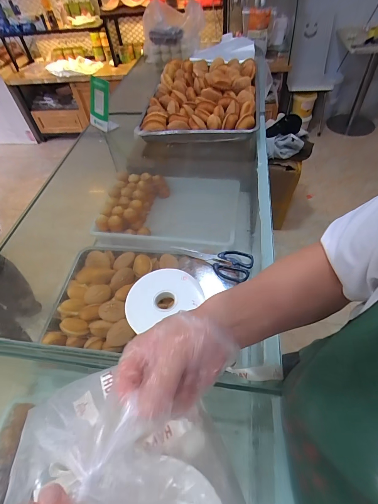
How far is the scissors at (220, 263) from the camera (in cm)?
60.6
